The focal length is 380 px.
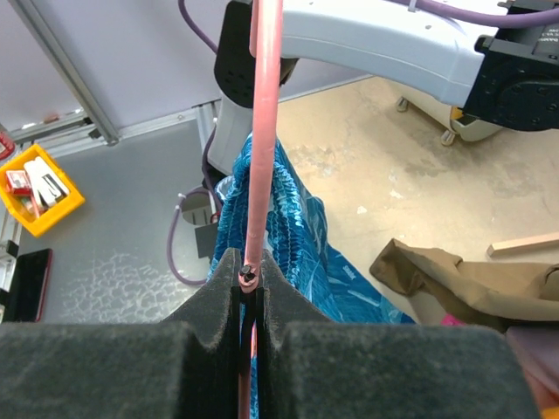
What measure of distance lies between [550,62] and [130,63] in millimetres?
756

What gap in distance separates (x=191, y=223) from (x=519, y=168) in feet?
1.998

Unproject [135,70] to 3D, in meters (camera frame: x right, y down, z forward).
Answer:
(-0.311, -0.301, 0.799)

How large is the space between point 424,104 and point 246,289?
2.311 ft

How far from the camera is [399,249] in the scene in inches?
23.28

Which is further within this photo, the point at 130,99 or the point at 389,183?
the point at 130,99

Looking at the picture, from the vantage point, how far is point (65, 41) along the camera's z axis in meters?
0.712

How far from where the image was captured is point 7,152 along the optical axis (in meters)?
0.848

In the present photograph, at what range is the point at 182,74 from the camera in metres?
0.836

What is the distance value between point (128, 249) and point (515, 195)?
706mm

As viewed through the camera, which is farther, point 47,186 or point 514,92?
point 47,186

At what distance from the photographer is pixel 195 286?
652 mm

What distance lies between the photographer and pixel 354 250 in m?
0.662

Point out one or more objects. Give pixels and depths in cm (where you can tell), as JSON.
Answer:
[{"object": "yellow bin", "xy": [37, 188], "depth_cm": 72.9}, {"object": "shorts", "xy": [286, 236], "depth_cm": 21.7}, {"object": "wire", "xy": [262, 131]}]

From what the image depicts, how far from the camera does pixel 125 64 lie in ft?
2.563

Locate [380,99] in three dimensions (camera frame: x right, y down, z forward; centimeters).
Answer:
(21.9, -24.0, 84.9)

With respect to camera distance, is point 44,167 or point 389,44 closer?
point 389,44

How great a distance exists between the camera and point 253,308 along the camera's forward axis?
0.096 metres
